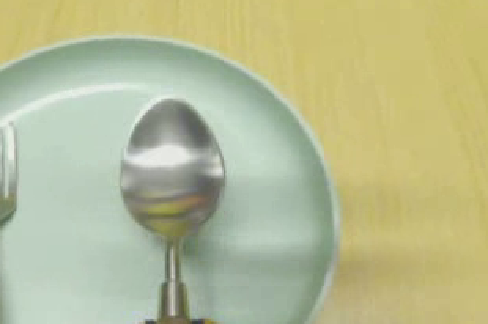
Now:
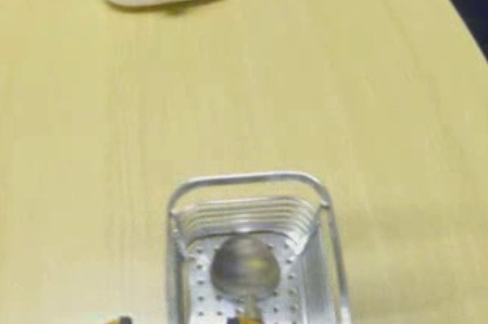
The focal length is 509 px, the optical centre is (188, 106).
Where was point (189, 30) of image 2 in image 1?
out of view
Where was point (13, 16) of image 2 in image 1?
out of view
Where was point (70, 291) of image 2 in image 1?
[455, 301]
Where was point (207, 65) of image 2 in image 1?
out of view
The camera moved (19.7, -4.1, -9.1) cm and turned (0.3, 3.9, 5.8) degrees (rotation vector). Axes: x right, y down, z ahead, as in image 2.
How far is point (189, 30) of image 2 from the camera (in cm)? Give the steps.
Match in image 1: out of view, so can't triangulate
Estimated depth ≈ 44.1 cm
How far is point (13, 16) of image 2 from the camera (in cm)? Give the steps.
Match in image 1: out of view, so can't triangulate
Estimated depth ≈ 46.9 cm
